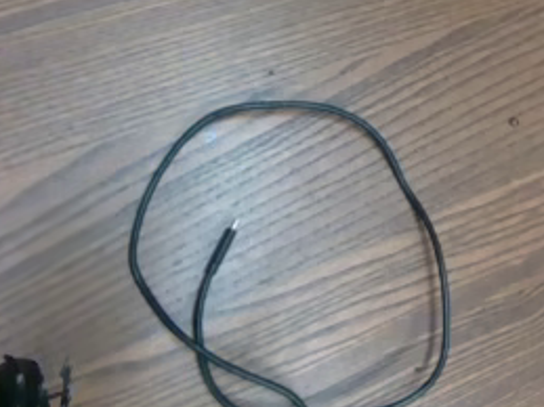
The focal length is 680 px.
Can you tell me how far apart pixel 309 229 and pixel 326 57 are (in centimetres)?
11.8

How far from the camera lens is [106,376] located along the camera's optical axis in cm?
42.0

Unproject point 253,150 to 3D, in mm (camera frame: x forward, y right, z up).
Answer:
(447, -10, 35)

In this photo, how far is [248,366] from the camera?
1.420 ft

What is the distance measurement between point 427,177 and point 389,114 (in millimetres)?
51

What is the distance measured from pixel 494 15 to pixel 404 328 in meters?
0.238

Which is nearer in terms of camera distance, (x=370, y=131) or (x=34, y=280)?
(x=34, y=280)

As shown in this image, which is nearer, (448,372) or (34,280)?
(34,280)

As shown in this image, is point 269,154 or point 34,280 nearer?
point 34,280

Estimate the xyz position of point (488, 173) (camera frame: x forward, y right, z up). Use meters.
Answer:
(0.471, 0.155, 0.021)

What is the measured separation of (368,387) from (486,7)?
0.284 meters

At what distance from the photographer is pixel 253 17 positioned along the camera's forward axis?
456 mm

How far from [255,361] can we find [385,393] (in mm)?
87

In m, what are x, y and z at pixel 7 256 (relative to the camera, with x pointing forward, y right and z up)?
(0.419, -0.147, -0.029)

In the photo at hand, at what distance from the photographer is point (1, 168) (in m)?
0.424

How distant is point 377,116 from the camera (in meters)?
0.462

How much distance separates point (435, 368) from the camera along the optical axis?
1.475ft

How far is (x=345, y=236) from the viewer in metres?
0.450

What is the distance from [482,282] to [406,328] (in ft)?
0.208

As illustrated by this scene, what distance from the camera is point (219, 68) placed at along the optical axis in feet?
1.474

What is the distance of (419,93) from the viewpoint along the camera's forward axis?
468 mm
